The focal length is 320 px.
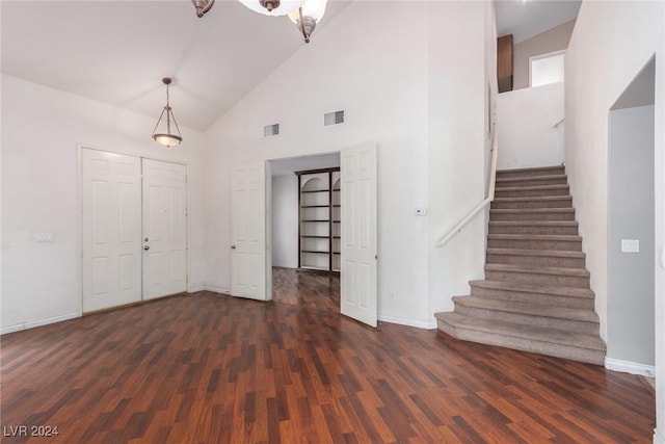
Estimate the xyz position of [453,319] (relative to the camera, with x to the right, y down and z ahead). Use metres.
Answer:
(1.45, 1.17, 3.78)

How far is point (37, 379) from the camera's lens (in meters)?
2.79

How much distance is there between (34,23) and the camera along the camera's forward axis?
11.0ft

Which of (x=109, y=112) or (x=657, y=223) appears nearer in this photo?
(x=657, y=223)

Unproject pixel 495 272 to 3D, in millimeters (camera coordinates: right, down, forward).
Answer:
(2093, 655, 4070)

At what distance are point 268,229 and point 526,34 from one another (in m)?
7.97

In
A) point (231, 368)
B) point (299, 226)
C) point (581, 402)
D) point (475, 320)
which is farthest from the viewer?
point (299, 226)

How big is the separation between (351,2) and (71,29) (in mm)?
3556

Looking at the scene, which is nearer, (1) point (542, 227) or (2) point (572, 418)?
(2) point (572, 418)

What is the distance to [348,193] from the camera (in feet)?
15.0

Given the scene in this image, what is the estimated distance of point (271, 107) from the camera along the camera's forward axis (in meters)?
5.42

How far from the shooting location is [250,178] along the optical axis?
5566mm

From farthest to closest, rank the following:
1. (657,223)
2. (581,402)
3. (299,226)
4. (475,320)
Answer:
1. (299,226)
2. (475,320)
3. (581,402)
4. (657,223)

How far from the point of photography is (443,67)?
4.07m

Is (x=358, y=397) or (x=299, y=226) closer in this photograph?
(x=358, y=397)

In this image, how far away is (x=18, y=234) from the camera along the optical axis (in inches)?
155

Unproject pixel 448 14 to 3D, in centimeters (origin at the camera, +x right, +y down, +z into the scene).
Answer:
(149, -268, 407)

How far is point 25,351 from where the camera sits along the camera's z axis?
335 cm

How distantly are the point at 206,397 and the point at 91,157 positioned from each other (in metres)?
4.15

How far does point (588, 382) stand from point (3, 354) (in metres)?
5.62

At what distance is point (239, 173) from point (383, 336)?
3731 mm

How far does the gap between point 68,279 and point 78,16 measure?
3.33m

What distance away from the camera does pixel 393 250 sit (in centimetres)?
431
